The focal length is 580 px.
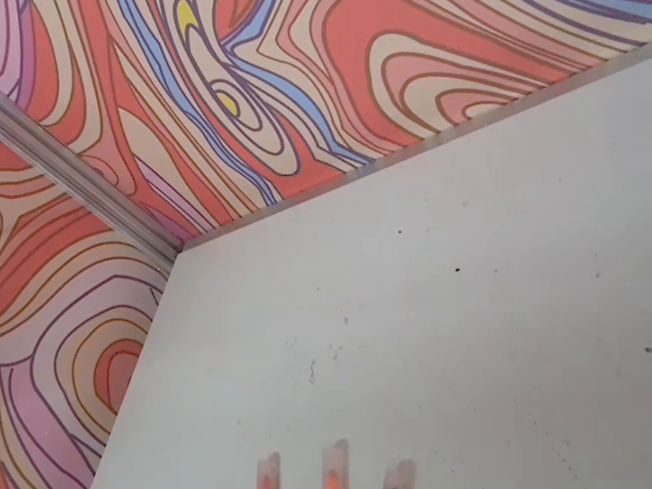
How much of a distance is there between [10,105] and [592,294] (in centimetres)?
67.2

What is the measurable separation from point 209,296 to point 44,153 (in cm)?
29.3

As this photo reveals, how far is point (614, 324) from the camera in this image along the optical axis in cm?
38.4

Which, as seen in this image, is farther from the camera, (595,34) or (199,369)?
(199,369)

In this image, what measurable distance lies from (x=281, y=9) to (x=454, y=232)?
24.9 centimetres

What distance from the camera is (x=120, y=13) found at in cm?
57.3

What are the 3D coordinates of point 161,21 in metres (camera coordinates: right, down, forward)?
(-0.173, -0.219, 0.573)

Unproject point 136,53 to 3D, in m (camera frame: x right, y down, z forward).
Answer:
(-0.213, -0.200, 0.609)

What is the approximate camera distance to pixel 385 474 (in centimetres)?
41.4

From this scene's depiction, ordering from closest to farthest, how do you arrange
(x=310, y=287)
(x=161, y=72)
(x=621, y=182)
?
(x=621, y=182)
(x=310, y=287)
(x=161, y=72)

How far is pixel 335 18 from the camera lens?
21.30 inches

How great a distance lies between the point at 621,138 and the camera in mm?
455

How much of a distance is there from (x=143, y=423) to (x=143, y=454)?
41 mm

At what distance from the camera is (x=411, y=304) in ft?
1.602

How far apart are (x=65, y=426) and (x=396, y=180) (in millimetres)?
486

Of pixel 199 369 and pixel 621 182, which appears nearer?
pixel 621 182

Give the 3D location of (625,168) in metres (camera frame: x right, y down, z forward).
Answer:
(0.193, -0.049, 0.438)

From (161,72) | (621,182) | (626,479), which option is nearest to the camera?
(626,479)

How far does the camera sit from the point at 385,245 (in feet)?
1.793

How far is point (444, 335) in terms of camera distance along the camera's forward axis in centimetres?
45.2

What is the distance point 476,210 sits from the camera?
50.1cm

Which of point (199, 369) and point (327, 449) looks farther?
point (199, 369)

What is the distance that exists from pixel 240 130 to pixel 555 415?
0.430 m
